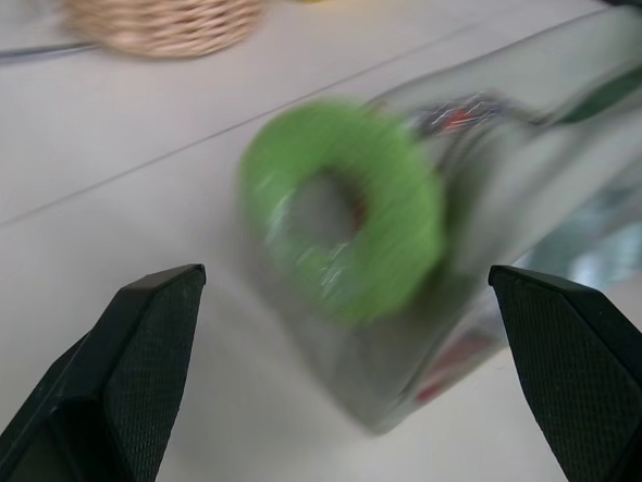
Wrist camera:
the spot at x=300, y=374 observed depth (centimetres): 22.2
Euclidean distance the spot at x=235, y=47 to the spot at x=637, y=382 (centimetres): 41.0
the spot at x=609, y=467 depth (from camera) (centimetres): 6.3
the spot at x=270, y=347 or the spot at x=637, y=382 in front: spot at x=637, y=382
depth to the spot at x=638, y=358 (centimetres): 6.4
